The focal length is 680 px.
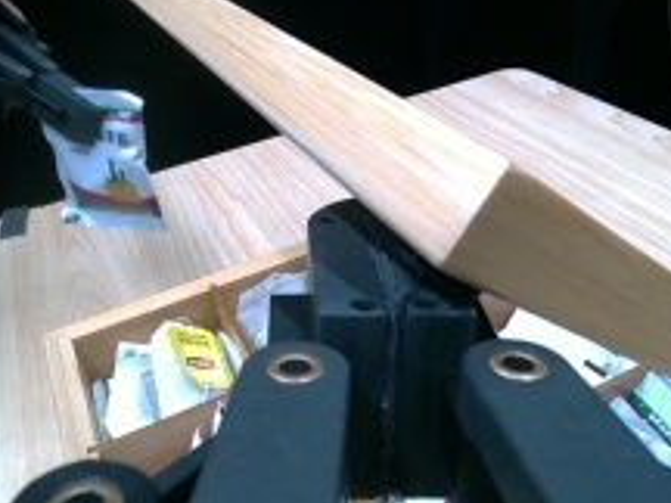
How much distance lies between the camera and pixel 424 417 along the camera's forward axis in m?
0.081

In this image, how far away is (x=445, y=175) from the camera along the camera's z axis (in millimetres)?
74

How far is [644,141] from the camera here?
539 mm

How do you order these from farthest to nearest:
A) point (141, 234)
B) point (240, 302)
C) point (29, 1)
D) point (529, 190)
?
1. point (29, 1)
2. point (141, 234)
3. point (240, 302)
4. point (529, 190)

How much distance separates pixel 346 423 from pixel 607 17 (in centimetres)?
156.3

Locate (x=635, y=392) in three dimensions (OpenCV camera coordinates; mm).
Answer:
(108, 51, 253)

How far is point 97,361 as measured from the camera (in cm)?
30.8

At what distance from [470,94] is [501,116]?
56mm

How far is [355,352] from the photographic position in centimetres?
7.9

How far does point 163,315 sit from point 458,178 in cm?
26.1

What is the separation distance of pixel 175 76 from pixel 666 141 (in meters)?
0.905

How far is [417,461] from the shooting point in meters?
0.083

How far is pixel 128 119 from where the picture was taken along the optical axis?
0.353 meters

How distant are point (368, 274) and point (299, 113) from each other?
29 millimetres

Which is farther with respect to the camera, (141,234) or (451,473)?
(141,234)

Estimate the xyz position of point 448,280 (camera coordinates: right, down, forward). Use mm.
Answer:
(14, 3, 84)

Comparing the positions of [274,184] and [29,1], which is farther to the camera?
[29,1]

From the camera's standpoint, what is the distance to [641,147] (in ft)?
1.752

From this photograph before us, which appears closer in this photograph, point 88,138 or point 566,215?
point 566,215

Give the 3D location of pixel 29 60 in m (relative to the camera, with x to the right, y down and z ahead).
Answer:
(-0.169, -0.106, 0.359)

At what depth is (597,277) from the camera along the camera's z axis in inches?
3.19

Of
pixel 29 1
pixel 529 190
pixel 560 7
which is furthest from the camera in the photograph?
pixel 560 7
